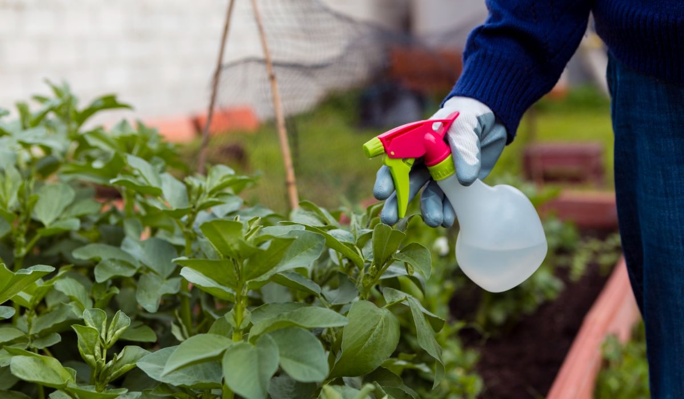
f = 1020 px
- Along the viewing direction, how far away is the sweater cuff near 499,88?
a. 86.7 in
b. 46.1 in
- b.
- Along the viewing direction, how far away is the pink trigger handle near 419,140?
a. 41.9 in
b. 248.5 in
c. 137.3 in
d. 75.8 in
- a.
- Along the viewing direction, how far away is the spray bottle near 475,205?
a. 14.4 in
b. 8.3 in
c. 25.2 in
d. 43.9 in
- d.
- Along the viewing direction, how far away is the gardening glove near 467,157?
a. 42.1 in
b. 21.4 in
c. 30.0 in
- a.
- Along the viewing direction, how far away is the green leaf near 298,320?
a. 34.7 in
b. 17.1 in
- a.
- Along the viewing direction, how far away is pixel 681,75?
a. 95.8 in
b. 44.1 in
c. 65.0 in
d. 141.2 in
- b.
